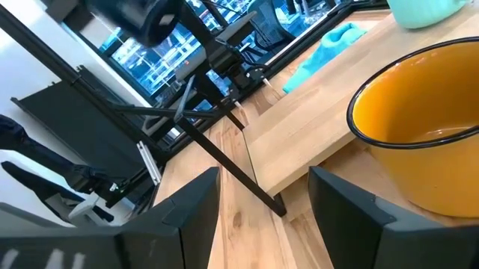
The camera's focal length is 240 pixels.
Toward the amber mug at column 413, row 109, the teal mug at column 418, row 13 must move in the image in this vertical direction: down.
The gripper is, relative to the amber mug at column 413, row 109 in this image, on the left.
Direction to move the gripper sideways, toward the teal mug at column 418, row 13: right.
